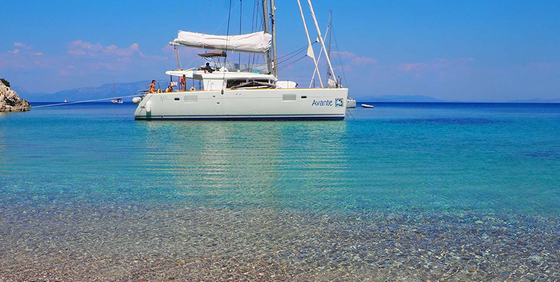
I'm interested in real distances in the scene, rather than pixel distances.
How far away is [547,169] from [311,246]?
875cm

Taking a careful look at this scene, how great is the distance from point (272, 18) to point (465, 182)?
23679mm

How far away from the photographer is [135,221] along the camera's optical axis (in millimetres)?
6234

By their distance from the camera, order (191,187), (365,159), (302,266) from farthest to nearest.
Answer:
(365,159)
(191,187)
(302,266)

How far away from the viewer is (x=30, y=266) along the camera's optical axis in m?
4.43

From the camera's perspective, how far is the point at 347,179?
9722mm

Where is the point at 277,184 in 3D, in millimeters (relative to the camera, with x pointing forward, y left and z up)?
(9215, 46, -828)

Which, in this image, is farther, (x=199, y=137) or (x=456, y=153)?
(x=199, y=137)

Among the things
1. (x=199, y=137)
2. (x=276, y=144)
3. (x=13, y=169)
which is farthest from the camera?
(x=199, y=137)

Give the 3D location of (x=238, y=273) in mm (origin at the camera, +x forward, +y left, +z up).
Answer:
(4325, 373, -1194)

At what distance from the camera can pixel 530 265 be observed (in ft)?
15.0

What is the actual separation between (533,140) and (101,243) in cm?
2007

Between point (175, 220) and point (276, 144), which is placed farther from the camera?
point (276, 144)

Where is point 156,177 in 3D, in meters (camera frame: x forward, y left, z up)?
(10.00, 2.56, -0.76)

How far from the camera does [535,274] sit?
4.34 m

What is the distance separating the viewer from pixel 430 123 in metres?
36.3

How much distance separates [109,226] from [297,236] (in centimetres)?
234

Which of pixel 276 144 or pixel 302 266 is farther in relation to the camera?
pixel 276 144

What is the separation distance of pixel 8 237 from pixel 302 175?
6123 millimetres

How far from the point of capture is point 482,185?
30.4ft

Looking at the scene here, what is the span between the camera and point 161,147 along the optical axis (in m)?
16.6

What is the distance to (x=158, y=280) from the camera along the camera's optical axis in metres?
4.15

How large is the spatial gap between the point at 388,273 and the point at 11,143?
17.6 meters
